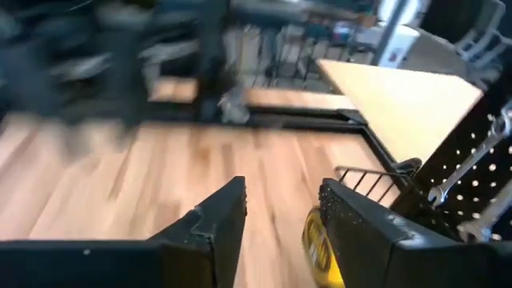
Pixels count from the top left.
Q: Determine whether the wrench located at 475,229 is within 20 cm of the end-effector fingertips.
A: No.
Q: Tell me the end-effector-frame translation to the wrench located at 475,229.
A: 23.1 cm to the right / 13.2 cm down / 14.0 cm forward.
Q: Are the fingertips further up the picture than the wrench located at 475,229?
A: Yes.
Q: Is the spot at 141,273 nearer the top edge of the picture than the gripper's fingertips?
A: No.
